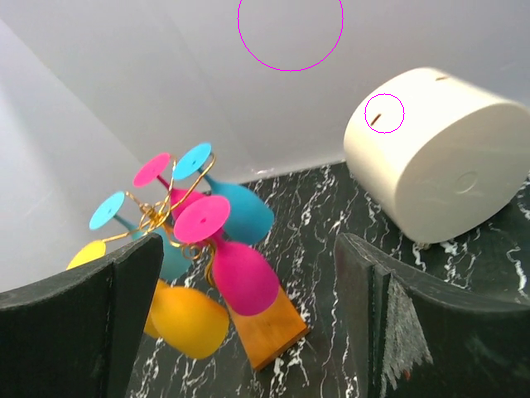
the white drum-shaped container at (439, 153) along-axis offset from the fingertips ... 23.6 cm
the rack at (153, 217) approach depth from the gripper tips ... 20.3 cm
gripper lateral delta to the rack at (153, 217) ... 15.0 cm left
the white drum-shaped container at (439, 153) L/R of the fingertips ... Right
